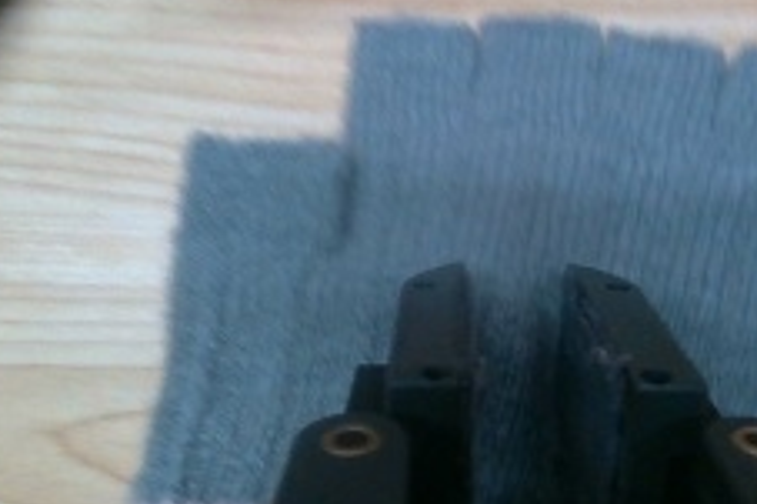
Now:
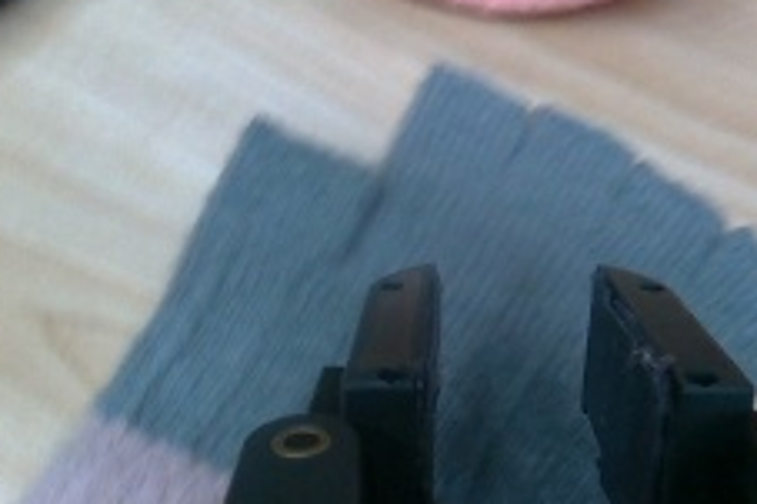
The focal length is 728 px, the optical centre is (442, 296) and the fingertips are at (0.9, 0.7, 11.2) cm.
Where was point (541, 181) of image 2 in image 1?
[514, 87]
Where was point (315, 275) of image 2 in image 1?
[318, 269]
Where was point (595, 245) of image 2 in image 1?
[597, 128]
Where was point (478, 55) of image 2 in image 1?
[398, 2]
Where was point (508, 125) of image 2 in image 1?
[456, 48]
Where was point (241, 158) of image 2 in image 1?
[195, 181]
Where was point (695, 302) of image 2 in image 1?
[726, 141]
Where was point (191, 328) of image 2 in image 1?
[209, 374]
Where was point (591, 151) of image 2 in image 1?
[553, 40]
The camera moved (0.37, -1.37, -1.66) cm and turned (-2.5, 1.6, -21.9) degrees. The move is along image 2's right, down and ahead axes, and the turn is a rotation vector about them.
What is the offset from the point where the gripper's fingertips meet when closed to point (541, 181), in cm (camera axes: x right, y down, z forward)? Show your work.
Same point in image 1: (514, 87)
Lens distortion: small
Corrected for the turn = (514, 87) rotated by (2.5, -1.6, 21.9) degrees = (574, 93)
Parallax in y = 93 - 181 = -88 px
Pixels from centre = 93 - 296 = -203 px
Depth = (focal length × move down - pixels from centre × move ahead) / parallax = (728 × (-1.37) - (-203) × (-1.66)) / (-88) = (-997.36 - 336.98) / (-88) = -1334.34 / (-88) = 15.2 cm
Right of the camera = (x - centre x) × depth / focal length = (541 - 442) × 15.2 / 728 = 2.1 cm
Down from the camera = (y - centre y) × depth / focal length = (181 - 296) × 15.2 / 728 = -2.4 cm
Offset = (right, down, depth) - fingertips = (2.1, -2.4, 15.2) - (0.9, 0.7, 11.2) = (1.2, -3.1, 4.0) cm
Would closing now pinch that exact spot? no
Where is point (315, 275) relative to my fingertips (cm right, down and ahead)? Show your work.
Same point in image 1: (318, 269)
Lens distortion: small
Corrected for the turn = (318, 269) rotated by (2.5, -1.6, 21.9) degrees = (322, 189)
Parallax in y = 189 - 275 = -86 px
Pixels from centre = 189 - 296 = -107 px
Depth = (focal length × move down - pixels from centre × move ahead) / parallax = (728 × (-1.37) - (-107) × (-1.66)) / (-86) = (-997.36 - 177.62) / (-86) = -1174.98 / (-86) = 13.7 cm
Right of the camera = (x - centre x) × depth / focal length = (315 - 442) × 13.7 / 728 = -2.4 cm
Down from the camera = (y - centre y) × depth / focal length = (275 - 296) × 13.7 / 728 = -0.4 cm
Offset = (right, down, depth) - fingertips = (-2.4, -0.4, 13.7) - (0.9, 0.7, 11.2) = (-3.3, -1.1, 2.5) cm
Would closing now pinch that exact spot? no
